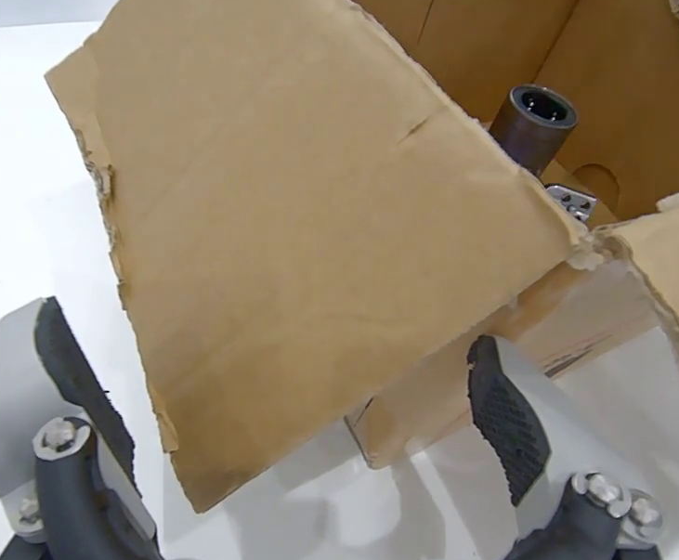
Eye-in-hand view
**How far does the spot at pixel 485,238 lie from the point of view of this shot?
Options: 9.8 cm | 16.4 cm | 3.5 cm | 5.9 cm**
9.8 cm

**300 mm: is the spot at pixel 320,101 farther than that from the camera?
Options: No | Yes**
No

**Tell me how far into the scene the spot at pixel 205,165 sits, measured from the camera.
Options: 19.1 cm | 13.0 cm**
13.0 cm

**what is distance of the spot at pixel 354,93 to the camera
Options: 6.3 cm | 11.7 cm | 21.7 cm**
11.7 cm

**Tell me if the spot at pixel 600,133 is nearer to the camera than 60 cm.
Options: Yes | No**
Yes

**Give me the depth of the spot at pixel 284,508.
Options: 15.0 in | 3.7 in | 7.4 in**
7.4 in

